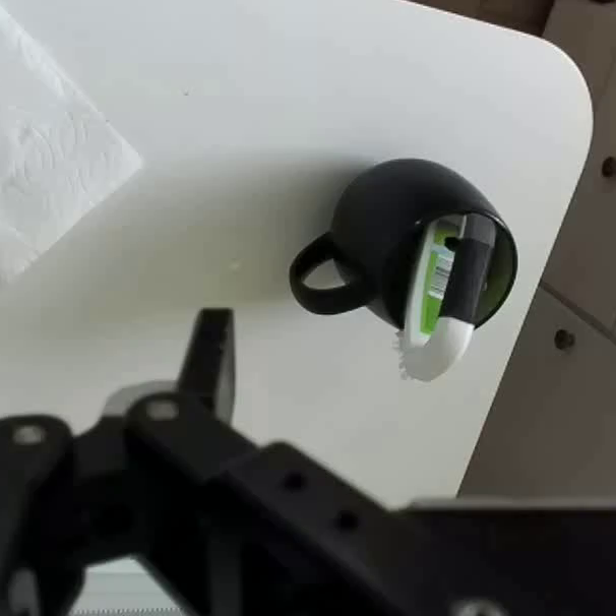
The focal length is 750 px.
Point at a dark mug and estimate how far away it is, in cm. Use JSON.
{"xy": [409, 192], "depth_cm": 44.9}
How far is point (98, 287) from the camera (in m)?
0.498
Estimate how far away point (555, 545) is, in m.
0.089
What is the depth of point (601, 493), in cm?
99.0
